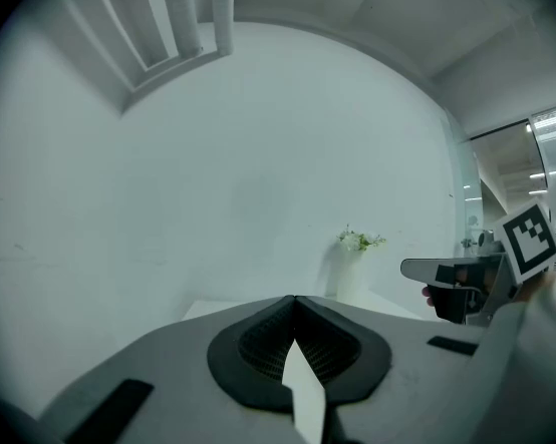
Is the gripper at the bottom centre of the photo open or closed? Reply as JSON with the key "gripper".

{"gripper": "closed"}

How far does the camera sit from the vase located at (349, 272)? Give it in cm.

50.7 cm

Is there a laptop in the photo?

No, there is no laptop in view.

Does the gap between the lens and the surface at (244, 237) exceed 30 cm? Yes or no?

yes

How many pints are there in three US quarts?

Six pints

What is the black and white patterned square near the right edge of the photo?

It is a square marker tag, like the ones used for tracking, fixed to another gripper.

